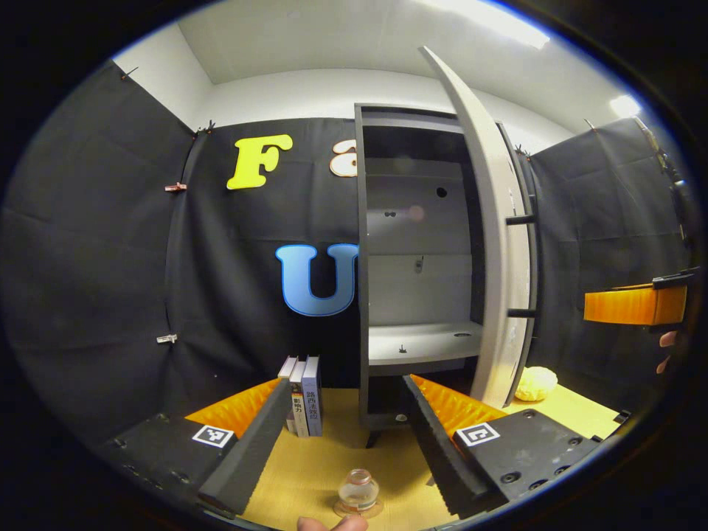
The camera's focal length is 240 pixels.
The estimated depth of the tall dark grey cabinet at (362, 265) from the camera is 41.1 cm.
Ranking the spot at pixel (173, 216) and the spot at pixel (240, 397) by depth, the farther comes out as the spot at pixel (173, 216).
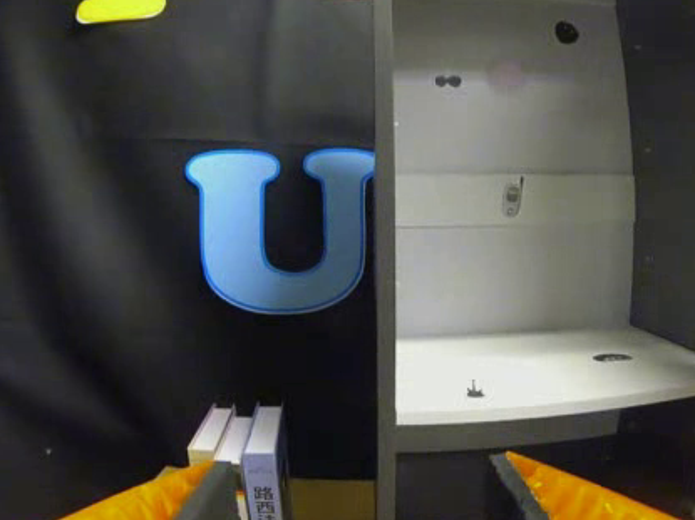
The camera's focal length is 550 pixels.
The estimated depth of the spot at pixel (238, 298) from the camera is 87.0 cm.
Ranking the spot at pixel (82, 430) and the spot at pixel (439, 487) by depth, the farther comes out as the spot at pixel (82, 430).
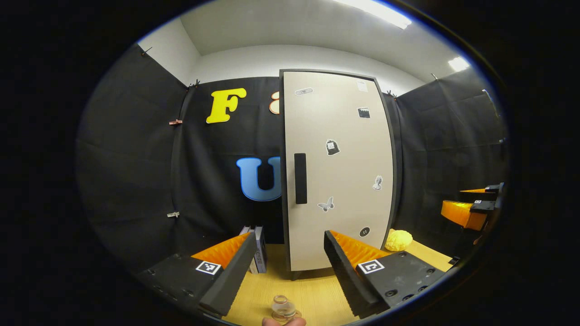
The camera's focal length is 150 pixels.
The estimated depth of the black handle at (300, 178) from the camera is 38.0 cm.
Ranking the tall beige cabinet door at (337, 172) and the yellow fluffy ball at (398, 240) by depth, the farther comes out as the yellow fluffy ball.
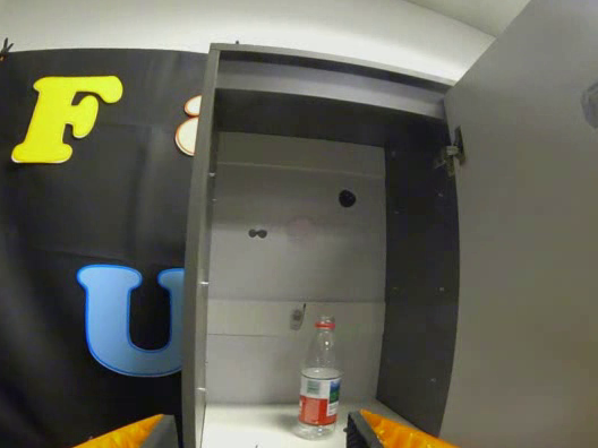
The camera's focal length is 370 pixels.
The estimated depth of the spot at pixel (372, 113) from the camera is 54.4 cm.
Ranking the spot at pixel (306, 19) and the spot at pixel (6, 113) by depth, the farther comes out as the spot at pixel (306, 19).
